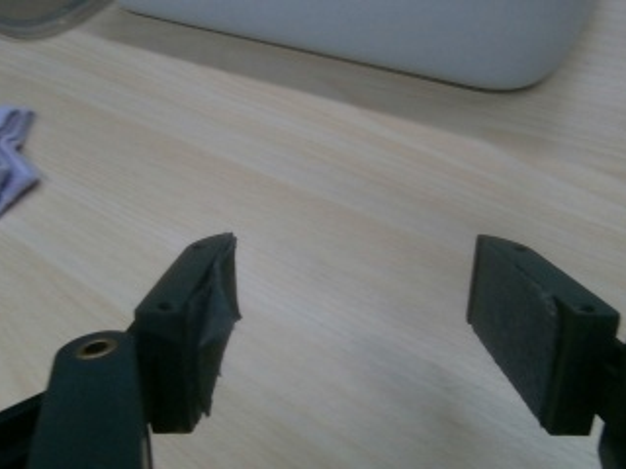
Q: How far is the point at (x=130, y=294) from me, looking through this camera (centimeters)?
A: about 16.7 centimeters
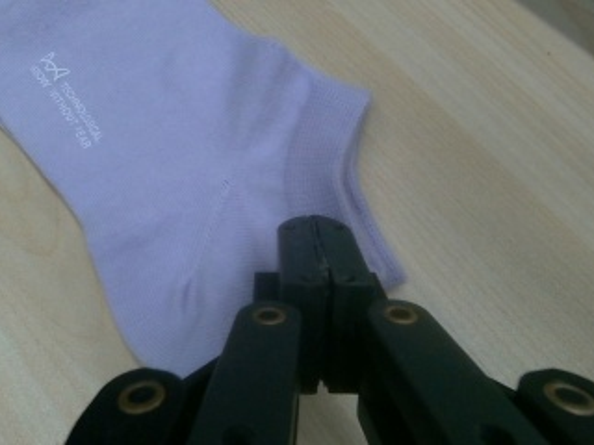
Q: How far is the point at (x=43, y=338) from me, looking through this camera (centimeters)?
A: about 10.9 centimeters
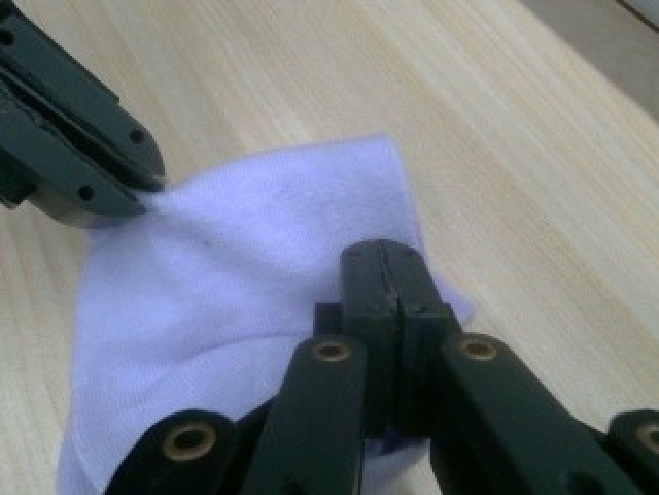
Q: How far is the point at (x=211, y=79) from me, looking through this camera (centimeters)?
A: about 15.1 centimeters
